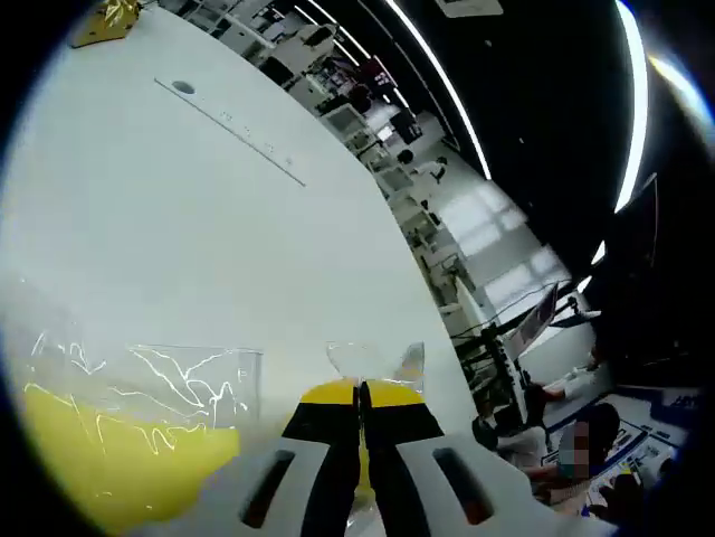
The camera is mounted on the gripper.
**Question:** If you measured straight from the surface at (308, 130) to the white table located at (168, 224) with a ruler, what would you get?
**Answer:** 558 millimeters

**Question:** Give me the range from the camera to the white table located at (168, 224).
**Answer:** 116 millimeters

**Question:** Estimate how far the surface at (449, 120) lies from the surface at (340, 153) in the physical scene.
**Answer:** 5807 millimeters

